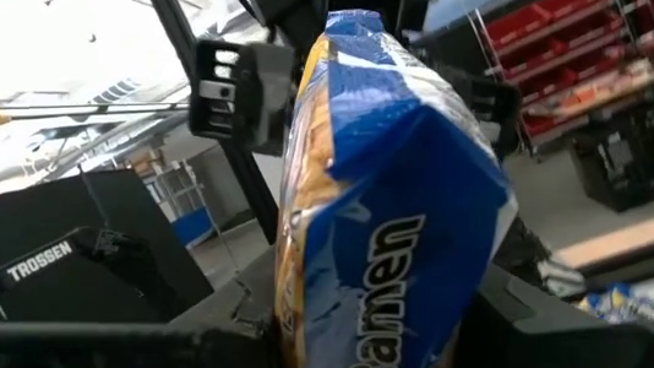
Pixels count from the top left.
How far does the camera sit from the surface at (588, 227)? Tell me briefly.
It's roughly 2.47 metres from the lens.
Estimate how far from the lens the surface at (561, 178) is. Tell me briefly.
About 3.40 metres from the camera.
The surface at (653, 225) and the surface at (633, 70): which of them is farther from the lens? Tell me briefly.
I think the surface at (633, 70).
Please tell me the depth of the surface at (499, 19) as seen from the camera. Tell me briefly.
About 3.99 metres from the camera.
Is the surface at (526, 139) in front of the surface at (643, 189), as seen from the camera? (Y/N)
N
